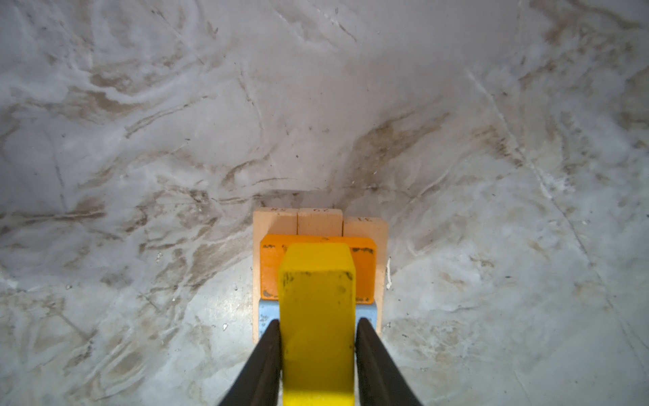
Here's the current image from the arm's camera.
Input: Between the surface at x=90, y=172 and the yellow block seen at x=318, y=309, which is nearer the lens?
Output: the yellow block seen at x=318, y=309
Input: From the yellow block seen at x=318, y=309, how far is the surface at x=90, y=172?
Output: approx. 15.7 cm
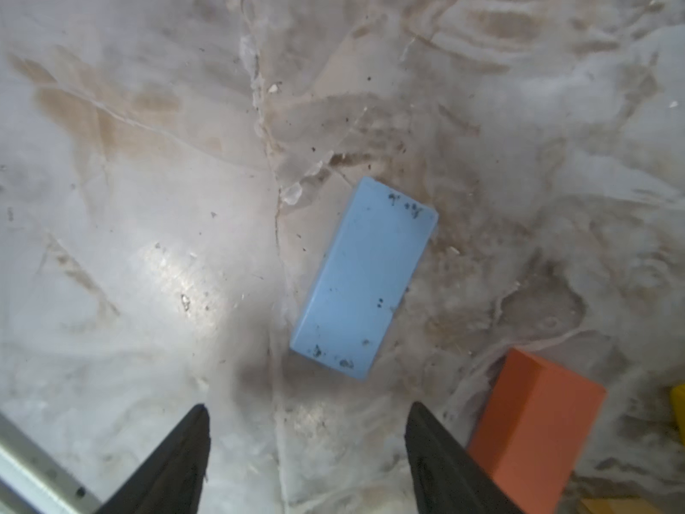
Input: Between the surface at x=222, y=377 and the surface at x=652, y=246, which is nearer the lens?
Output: the surface at x=222, y=377
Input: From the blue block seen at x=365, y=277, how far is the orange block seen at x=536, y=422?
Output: approx. 8.1 cm
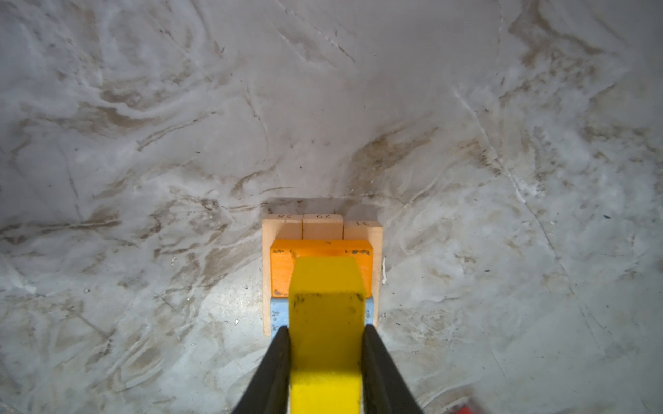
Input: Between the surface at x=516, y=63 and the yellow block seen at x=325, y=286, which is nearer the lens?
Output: the yellow block seen at x=325, y=286
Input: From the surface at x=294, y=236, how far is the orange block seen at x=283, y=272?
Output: approx. 2.1 cm
